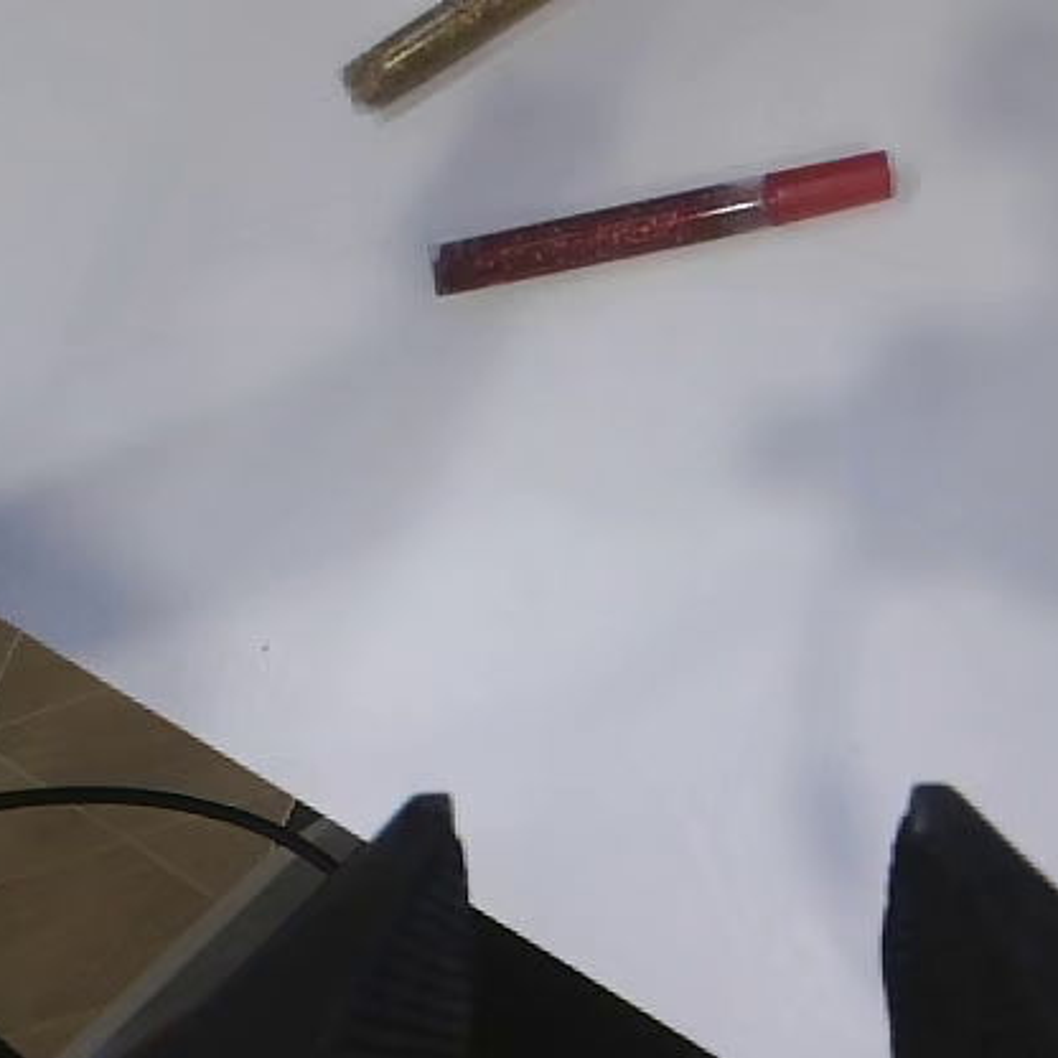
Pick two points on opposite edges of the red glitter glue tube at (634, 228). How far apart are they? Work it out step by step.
Physical span ≈ 13.1 cm
Opposite edges: (432, 272), (890, 174)
Span in pixels = √((890 - 432)² + (272 - 174)²) = 468 px
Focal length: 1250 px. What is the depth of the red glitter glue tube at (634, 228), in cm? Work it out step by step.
Distance from the camera = focal length × physical span / span in pixels = 1250 × 13.1 / 468 = 35.0 cm
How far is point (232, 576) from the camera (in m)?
0.378
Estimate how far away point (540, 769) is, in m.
0.351
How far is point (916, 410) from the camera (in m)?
0.331
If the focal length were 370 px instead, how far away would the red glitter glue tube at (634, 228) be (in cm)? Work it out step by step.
Distance from the camera = focal length × physical span / span in pixels = 370 × 13.1 / 468 = 10.4 cm
